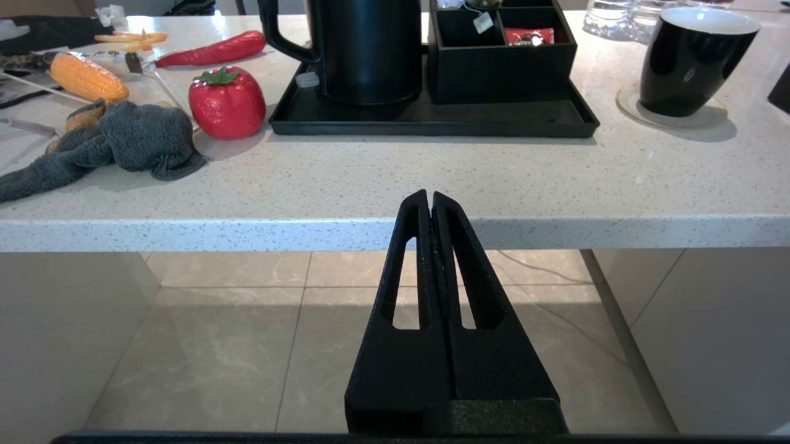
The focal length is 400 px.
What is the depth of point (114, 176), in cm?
39.2
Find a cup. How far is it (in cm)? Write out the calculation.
Location: (694, 59)
Edge pixels: (648, 46), (730, 75)
Size in the image = √((730 - 648)² + (75 - 46)²) = 87 px
Actual size ≈ 8.8 cm
Distance from the camera = focal length × actual size / size in the image = 400 × 8.8 / 87 = 40.5 cm
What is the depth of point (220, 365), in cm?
120.1
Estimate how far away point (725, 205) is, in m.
0.353
